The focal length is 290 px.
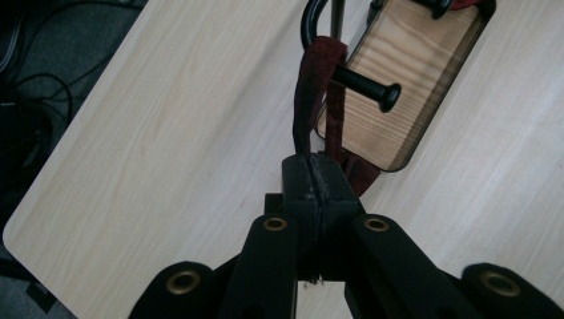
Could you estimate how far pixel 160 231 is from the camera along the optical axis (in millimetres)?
334

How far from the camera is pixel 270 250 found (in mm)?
64

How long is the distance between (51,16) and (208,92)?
144.3cm

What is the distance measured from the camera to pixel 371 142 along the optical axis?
0.970ft

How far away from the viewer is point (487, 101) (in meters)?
0.290

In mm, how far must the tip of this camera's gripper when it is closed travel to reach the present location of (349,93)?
216

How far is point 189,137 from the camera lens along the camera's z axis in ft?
1.125

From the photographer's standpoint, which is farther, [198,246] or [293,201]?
[198,246]

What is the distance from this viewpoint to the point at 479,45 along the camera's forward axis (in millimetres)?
298

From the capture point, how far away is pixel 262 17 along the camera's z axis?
34.5 cm

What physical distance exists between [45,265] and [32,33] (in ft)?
4.687

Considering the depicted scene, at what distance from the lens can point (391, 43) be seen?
30.3 centimetres

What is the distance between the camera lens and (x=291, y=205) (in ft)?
0.270

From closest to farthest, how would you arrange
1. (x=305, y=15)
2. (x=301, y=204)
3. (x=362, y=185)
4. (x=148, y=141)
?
(x=301, y=204)
(x=305, y=15)
(x=362, y=185)
(x=148, y=141)

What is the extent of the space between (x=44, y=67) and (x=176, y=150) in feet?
4.447

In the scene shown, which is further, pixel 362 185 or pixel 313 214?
pixel 362 185

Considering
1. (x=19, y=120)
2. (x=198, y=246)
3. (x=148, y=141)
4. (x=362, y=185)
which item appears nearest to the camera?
(x=362, y=185)

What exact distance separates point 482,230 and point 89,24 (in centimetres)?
154.9

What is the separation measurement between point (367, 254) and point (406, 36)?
0.302 meters

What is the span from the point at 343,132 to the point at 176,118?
0.200m

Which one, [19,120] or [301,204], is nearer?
[301,204]

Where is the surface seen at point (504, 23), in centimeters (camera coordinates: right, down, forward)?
(23.3, -14.1, 29.7)

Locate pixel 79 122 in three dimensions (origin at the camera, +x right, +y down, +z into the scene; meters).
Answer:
(-0.266, -0.048, 0.377)

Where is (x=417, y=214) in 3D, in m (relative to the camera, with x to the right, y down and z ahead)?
(0.137, 0.056, 0.287)

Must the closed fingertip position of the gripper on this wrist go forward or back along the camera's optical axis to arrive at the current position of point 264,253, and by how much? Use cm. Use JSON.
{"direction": "back", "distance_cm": 4.9}

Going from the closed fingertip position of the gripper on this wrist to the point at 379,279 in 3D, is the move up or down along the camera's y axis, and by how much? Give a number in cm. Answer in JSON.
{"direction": "down", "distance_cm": 1.8}

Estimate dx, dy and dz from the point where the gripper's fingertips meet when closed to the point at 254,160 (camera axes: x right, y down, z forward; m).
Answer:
(-0.040, -0.005, 0.212)
